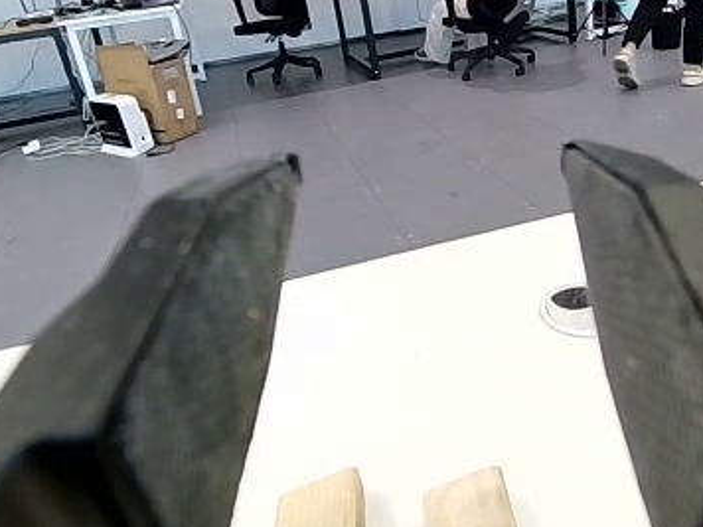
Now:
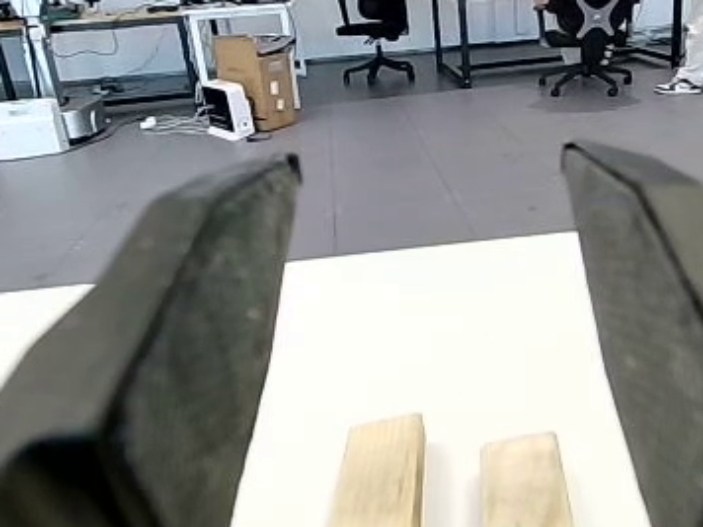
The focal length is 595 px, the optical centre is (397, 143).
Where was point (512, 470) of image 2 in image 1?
[462, 520]
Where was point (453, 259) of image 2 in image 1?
[376, 272]
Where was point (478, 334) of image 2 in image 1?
[410, 355]
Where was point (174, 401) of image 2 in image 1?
on the gripper
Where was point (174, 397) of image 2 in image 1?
on the gripper
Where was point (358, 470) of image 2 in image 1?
out of view
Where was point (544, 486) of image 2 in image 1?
out of view
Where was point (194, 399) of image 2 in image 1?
on the gripper
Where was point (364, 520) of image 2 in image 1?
out of view
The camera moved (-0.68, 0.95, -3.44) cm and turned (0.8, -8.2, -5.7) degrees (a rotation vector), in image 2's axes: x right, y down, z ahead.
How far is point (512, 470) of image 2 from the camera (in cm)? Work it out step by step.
Same point in image 1: (462, 520)
Lens distortion: small
Corrected for the turn = (462, 520) rotated by (-0.8, 8.2, 5.7) degrees = (511, 549)
Disparity in y = 549 - 470 = 79 px
Pixels from centre = 549 - 143 = 406 px
Depth = (focal length * move down - pixels from centre * move ahead) / disparity = (595 * 0.95 - 406 * (-3.44)) / 79 = (565.25 - (-1396.64)) / 79 = 1961.89 / 79 = 24.8 cm
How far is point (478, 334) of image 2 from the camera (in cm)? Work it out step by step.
Same point in image 1: (410, 355)
Lens distortion: small
Corrected for the turn = (410, 355) rotated by (-0.8, 8.2, 5.7) degrees = (474, 371)
Disparity in y = 371 - 334 = 37 px
Pixels from centre = 371 - 143 = 228 px
Depth = (focal length * move down - pixels from centre * move ahead) / disparity = (595 * 0.95 - 228 * (-3.44)) / 37 = (565.25 - (-784.32)) / 37 = 1349.57 / 37 = 36.5 cm
